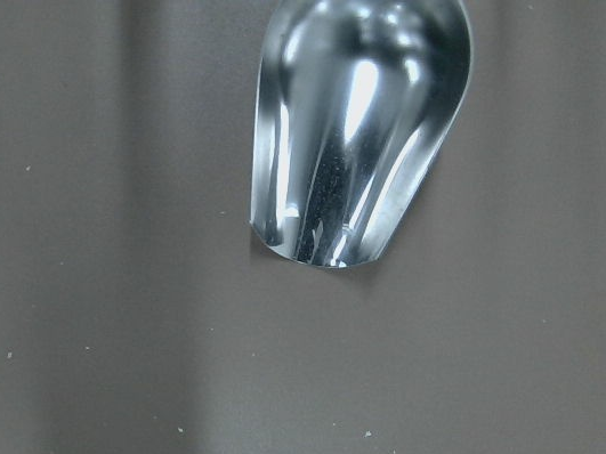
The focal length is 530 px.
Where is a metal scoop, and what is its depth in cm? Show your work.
Pixel: (364, 76)
Edges: (255, 124), (444, 137)
Size in the image = √((444 − 255)² + (137 − 124)²) = 189 px
Real size ≈ 9.1 cm
Depth = focal length × real size ÷ size in the image = 530 × 9.1 ÷ 189 = 25.5 cm
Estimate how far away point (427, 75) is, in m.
0.251
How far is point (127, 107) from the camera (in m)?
0.283
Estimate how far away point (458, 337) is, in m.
0.282
